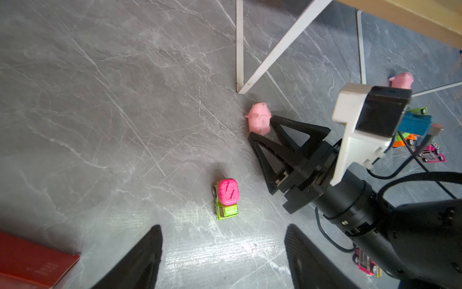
For the TCP to aim directly at the pink pig at pixel [259, 115], the required in-plane correction is 5.0 cm right and 1.7 cm up.
In the gripper's forward direction, the gap from the tips to the pink pig at pixel [259, 115] measures 15.4 cm.
